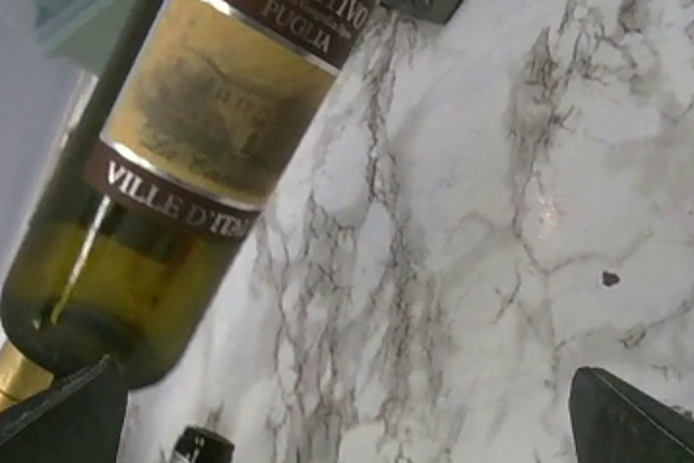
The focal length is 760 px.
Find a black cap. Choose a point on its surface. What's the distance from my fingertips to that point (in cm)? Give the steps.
Where the fingertips would meet: pixel (346, 386), depth ≈ 14.9 cm
Black cap: pixel (204, 450), depth ≈ 36.4 cm
Forward = object depth - fingertip depth = 36.4 - 14.9 = 21.5 cm
Right of the fingertips ≈ -7.8 cm
Down from the fingertips ≈ 5.8 cm
Straight-line distance = √(forward² + right² + down²) = √(21.5² + (-7.8)² + 5.8²) = 23.6 cm
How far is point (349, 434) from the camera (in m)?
0.43
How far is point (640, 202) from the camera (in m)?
0.38
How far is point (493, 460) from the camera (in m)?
0.38
